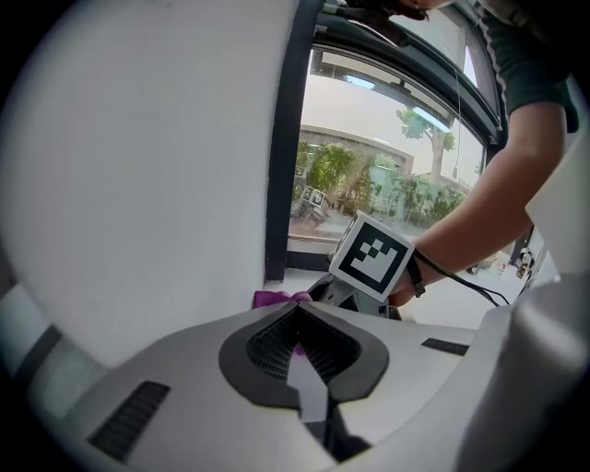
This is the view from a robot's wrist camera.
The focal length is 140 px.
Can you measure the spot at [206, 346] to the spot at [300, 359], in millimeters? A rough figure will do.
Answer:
Around 169 mm.
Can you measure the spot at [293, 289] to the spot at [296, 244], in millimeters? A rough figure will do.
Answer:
Around 117 mm.
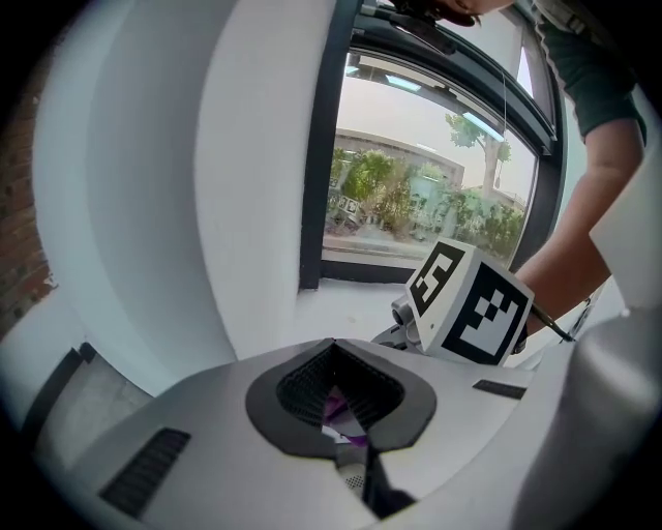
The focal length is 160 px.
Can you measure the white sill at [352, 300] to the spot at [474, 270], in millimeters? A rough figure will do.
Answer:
Around 276 mm.
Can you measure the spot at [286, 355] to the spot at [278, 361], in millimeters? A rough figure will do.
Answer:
Around 7 mm.
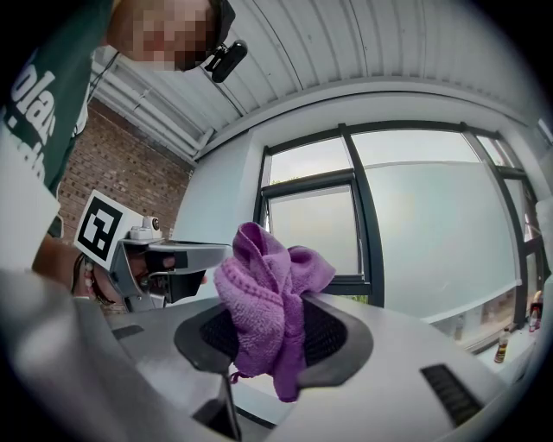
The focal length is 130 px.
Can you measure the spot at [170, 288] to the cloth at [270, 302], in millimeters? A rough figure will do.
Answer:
Around 140 mm.
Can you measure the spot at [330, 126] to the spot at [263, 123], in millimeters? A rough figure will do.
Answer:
Around 717 mm.
